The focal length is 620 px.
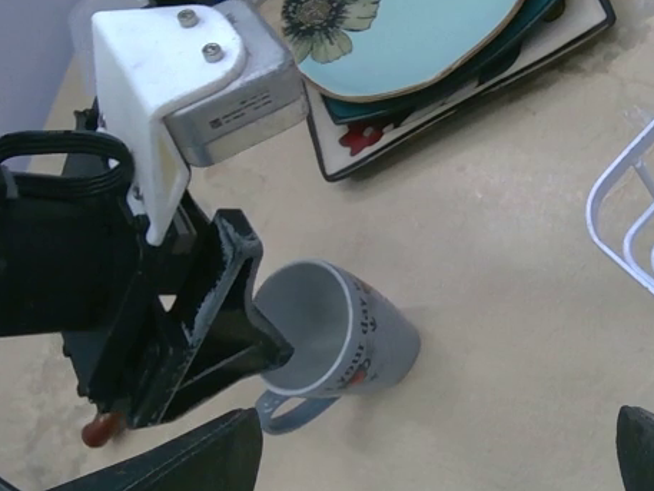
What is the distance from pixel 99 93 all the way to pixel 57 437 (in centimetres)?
41.2

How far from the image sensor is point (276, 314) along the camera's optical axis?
0.34 metres

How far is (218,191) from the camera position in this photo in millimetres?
524

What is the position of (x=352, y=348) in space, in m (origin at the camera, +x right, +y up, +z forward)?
(0.013, -0.049, 0.298)

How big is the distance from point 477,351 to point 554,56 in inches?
7.13

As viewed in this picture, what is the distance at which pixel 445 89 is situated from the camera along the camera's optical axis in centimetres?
38.1

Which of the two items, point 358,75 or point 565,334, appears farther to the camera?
point 358,75

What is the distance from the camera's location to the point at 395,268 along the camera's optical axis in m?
0.40

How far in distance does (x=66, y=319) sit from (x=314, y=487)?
21.3 centimetres

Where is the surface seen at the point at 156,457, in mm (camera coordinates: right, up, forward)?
(-27, -35, 108)

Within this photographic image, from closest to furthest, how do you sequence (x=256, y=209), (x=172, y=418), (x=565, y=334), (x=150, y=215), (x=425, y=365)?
(x=150, y=215) → (x=172, y=418) → (x=565, y=334) → (x=425, y=365) → (x=256, y=209)

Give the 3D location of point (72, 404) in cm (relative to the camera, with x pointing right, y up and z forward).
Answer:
(-20.5, -13.1, 55.2)

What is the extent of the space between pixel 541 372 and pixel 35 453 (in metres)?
0.44

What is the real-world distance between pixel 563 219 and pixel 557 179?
0.084 ft

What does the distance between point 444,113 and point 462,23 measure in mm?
55

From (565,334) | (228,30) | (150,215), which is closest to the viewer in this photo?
(228,30)

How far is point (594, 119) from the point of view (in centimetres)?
34.3

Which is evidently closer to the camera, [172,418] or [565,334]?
[172,418]

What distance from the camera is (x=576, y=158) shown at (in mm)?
344

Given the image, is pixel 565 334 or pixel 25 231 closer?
pixel 25 231

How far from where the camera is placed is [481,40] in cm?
35.2

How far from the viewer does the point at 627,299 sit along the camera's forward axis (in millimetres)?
302

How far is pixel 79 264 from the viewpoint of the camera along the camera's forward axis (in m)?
0.23
